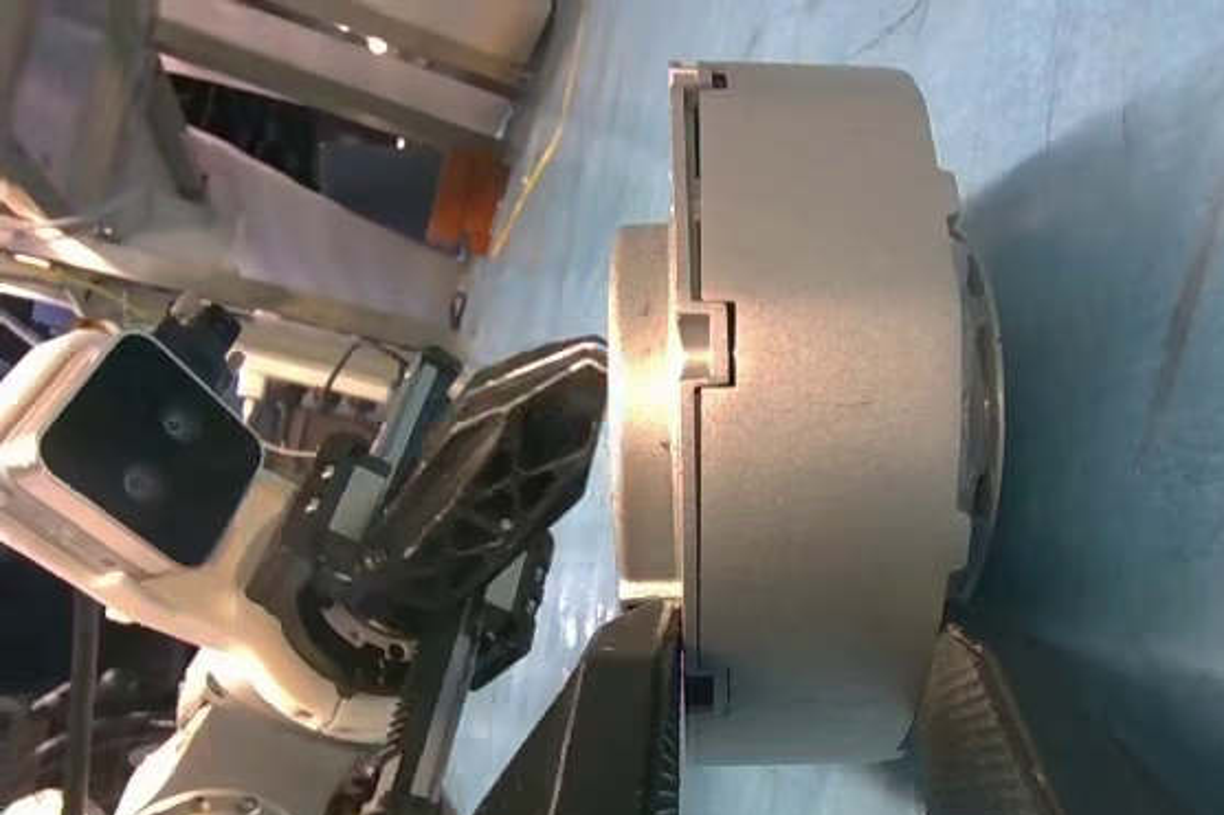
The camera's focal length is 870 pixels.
Please check if the motor housing at (825, 396)'s width goes beyond 9 cm. Yes or no? -> no
How far off is the motor housing at (825, 396) from whoever took this picture, in cm? -> 8.1 cm
Longest side of the motor housing at (825, 396) — how long, in cm? -> 8.0 cm
